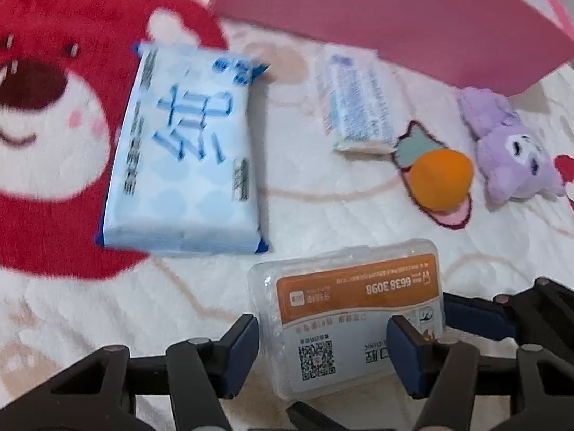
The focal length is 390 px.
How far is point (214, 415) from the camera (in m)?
0.07
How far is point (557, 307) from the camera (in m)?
0.16
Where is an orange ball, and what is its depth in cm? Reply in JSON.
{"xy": [439, 179], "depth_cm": 23.3}
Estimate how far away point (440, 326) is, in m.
0.18
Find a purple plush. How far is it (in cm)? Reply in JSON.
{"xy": [517, 167], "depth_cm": 26.3}
